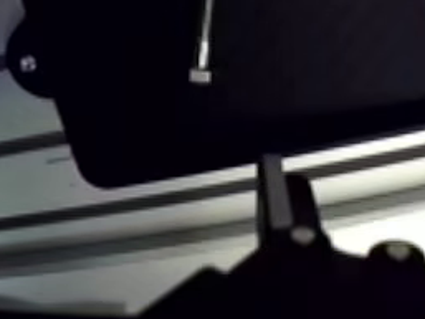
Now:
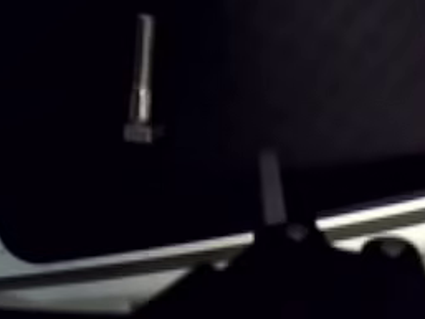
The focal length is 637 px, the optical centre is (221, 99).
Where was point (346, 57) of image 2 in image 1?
[357, 20]
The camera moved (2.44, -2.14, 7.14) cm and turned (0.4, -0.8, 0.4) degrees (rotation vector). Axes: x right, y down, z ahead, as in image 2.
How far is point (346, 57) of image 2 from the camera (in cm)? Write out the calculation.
Same point in image 1: (357, 20)
Lens distortion: small
Without the rotation = (357, 20) rotated by (-0.4, 0.8, -0.4) degrees = (366, 23)
Shift in y = 23 − 57 = -34 px
Pixels from centre = 23 − 99 = -76 px
Depth = (focal length × move down − pixels from centre × move ahead) ÷ shift = (637 × (-2.14) − (-76) × 7.14) ÷ (-34) = (-1363.18 − (-542.64)) ÷ (-34) = -820.54 ÷ (-34) = 24.1 cm
